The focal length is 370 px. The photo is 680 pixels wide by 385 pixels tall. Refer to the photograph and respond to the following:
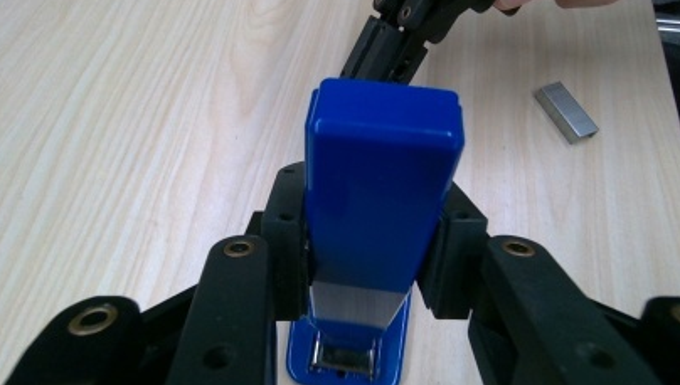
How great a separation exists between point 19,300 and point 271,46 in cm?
20.4

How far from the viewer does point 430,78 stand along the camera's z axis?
0.225 meters

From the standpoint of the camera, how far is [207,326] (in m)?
0.054

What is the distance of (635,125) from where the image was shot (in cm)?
20.2

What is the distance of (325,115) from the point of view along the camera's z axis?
6.2cm

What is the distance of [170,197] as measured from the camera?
201mm

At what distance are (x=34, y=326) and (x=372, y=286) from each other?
0.185 m

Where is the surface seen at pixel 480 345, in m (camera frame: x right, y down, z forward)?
(0.029, 0.032, 0.076)

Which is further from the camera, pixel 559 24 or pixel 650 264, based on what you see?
pixel 559 24

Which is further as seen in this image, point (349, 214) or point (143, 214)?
point (143, 214)

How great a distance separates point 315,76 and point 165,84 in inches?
3.90

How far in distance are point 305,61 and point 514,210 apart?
154 millimetres

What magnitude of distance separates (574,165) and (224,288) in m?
0.197

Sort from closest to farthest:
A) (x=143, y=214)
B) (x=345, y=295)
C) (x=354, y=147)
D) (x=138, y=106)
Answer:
1. (x=354, y=147)
2. (x=345, y=295)
3. (x=143, y=214)
4. (x=138, y=106)

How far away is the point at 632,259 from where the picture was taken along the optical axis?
17.2cm

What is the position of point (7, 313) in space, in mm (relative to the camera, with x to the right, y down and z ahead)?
(-168, 61, 181)

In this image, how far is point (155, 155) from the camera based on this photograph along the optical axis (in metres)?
0.214

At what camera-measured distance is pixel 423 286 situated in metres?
0.090

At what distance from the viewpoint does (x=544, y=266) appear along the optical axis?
0.226 ft

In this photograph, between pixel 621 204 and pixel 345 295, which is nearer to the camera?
pixel 345 295

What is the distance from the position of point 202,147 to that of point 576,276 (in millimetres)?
207

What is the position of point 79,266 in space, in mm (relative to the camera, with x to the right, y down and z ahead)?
(-137, 39, 188)

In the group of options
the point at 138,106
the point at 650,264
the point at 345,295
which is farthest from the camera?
the point at 138,106
